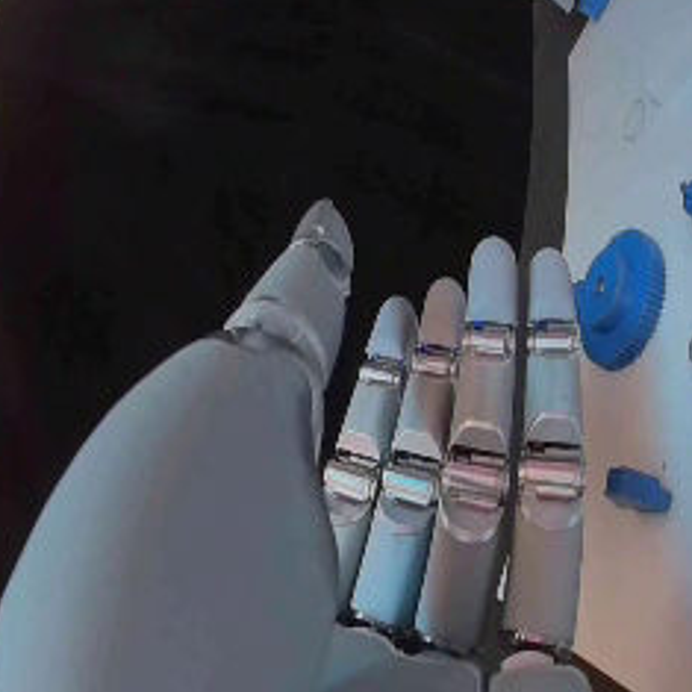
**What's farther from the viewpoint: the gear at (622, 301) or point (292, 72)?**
Point (292, 72)

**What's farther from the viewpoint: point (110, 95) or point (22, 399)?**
Point (110, 95)

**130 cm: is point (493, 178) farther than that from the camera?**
No

